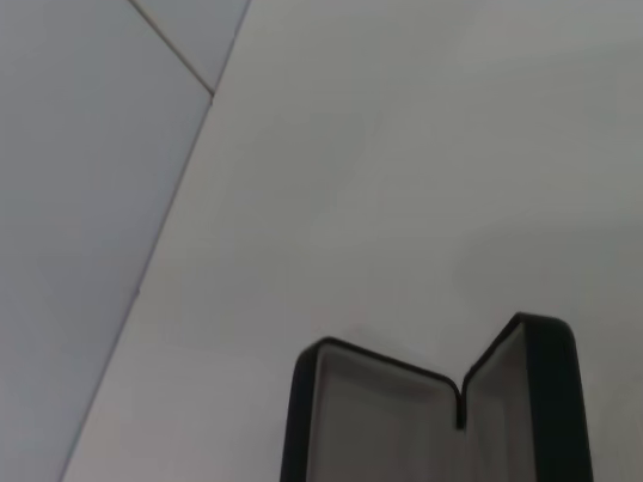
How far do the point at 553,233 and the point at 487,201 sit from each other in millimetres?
35

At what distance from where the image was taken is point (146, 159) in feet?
1.318

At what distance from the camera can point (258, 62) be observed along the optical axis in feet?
1.490

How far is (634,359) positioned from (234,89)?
0.287 m

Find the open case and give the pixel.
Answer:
(549,414)

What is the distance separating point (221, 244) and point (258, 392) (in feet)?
0.306

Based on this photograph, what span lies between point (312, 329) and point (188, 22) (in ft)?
0.711

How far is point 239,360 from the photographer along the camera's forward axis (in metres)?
0.338

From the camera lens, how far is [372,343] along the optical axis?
309 mm

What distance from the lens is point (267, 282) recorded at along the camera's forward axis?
355 mm

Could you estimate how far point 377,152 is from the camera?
0.367 meters

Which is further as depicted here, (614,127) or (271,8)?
(271,8)

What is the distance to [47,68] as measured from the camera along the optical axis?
1.146ft

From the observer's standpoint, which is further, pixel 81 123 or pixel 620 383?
pixel 81 123

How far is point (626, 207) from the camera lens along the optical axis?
0.947 ft

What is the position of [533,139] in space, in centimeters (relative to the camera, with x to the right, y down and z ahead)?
(9.3, -4.5, 32.6)

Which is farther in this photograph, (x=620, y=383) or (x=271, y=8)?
(x=271, y=8)

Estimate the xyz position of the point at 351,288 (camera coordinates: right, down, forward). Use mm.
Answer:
(14, 22, 330)
